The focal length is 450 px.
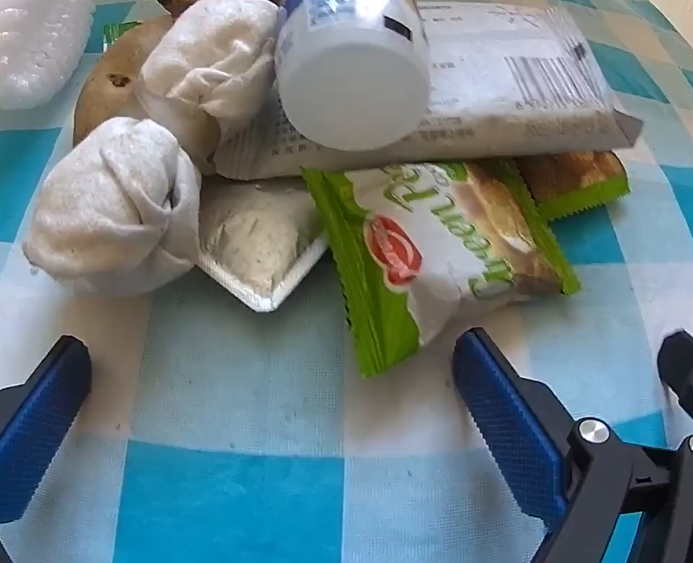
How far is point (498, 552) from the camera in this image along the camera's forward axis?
3.92 inches

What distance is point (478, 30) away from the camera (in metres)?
0.14

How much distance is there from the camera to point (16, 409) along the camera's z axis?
7.1 centimetres

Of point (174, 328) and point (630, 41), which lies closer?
point (174, 328)

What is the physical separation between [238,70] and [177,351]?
0.257ft

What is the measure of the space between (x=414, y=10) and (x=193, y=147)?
69 mm

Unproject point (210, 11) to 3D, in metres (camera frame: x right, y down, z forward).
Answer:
(-0.038, -0.078, 0.108)

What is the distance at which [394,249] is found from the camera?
0.11 metres

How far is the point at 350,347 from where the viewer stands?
12.3 centimetres

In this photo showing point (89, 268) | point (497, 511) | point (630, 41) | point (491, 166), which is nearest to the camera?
point (89, 268)

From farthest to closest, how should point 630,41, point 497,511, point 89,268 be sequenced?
point 630,41 → point 497,511 → point 89,268

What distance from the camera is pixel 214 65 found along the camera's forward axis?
104 mm

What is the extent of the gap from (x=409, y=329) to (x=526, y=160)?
8.4 cm

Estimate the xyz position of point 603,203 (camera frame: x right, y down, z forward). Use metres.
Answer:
(0.102, -0.026, 0.152)

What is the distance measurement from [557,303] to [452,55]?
9.0 cm

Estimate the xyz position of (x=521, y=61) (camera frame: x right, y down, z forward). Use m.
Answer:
(0.063, -0.072, 0.132)

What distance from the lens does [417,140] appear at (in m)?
0.12

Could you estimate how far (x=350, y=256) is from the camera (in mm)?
112

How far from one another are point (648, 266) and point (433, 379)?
10.6cm

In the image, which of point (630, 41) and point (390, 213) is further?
point (630, 41)

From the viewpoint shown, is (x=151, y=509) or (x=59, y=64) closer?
(x=151, y=509)

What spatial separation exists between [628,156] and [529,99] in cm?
10.1

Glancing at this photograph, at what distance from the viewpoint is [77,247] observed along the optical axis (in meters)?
0.08
